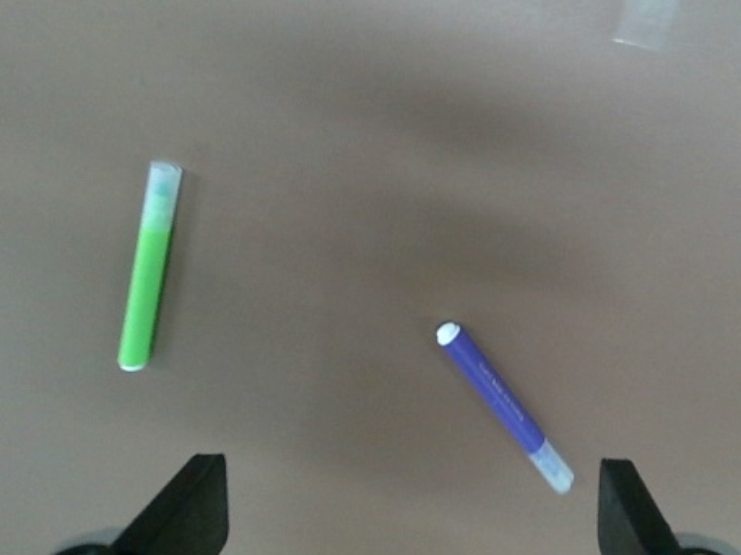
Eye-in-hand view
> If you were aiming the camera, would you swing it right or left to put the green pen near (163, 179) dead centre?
left
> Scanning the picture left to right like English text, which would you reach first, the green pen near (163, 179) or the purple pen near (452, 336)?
the green pen
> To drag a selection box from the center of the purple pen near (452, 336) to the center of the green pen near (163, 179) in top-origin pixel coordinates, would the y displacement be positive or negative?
negative
